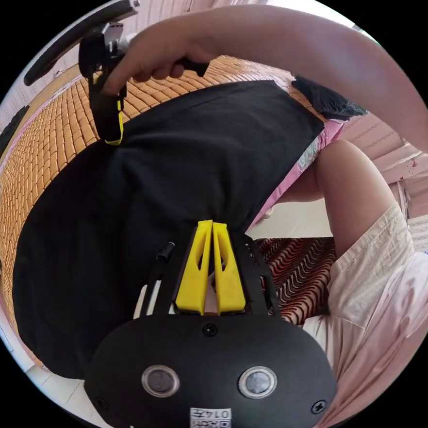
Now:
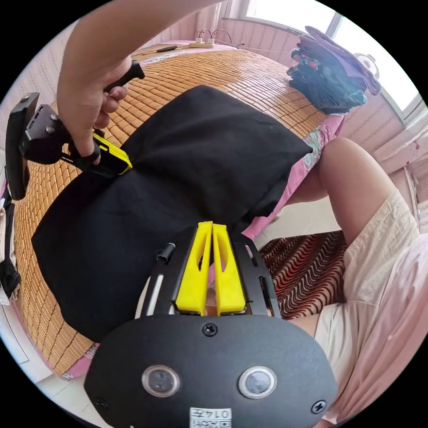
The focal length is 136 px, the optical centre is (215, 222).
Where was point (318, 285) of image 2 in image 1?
[300, 293]
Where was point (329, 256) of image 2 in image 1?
[314, 263]
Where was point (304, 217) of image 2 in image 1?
[291, 219]
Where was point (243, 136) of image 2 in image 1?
[235, 125]
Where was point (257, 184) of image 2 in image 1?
[244, 179]
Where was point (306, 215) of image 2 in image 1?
[293, 217]
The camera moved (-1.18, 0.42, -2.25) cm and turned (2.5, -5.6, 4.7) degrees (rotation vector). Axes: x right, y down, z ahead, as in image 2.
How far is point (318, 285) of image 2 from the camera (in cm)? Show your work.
In image 1: (300, 293)
Lens distortion: too large to triangulate
Estimated depth: about 22.8 cm
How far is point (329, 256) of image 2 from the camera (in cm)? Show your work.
In image 1: (314, 263)
Lens distortion: too large to triangulate
Estimated depth: about 25.5 cm
